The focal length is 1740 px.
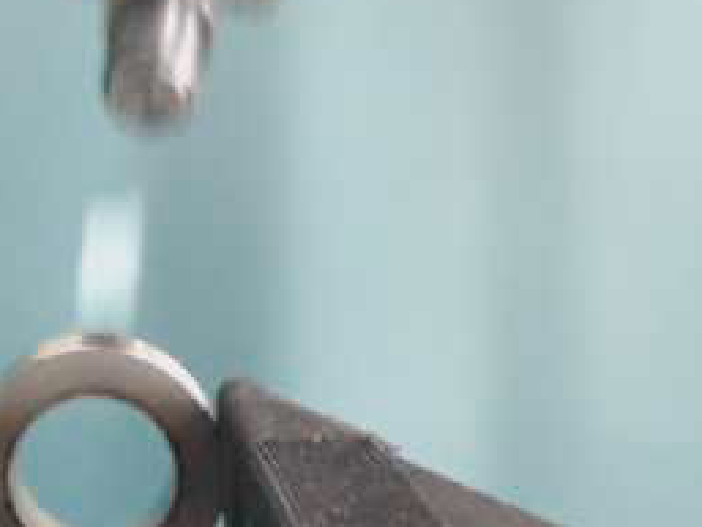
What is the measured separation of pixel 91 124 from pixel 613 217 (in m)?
0.10

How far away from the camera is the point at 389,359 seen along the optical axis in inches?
12.61

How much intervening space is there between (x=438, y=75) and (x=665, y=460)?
0.10 metres

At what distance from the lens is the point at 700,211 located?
0.36 metres

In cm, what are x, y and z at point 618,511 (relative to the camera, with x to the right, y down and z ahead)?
(4.6, 4.3, 30.9)

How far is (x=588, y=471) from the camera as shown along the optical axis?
31.4 centimetres

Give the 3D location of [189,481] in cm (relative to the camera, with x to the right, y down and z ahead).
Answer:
(-1.5, 2.0, 15.9)

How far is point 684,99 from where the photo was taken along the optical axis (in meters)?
0.37

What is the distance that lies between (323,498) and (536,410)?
0.684 feet

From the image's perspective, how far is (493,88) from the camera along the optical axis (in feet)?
1.20

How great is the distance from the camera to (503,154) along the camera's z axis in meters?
0.35

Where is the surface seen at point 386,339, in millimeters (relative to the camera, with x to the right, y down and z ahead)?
(6, 14, 323)

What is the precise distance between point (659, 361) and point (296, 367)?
0.226 feet

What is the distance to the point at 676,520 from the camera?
311mm

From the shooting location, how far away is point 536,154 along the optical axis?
35.6 cm

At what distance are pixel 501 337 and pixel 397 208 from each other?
3.4cm

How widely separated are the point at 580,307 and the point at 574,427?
27 mm

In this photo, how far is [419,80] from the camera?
0.36 metres
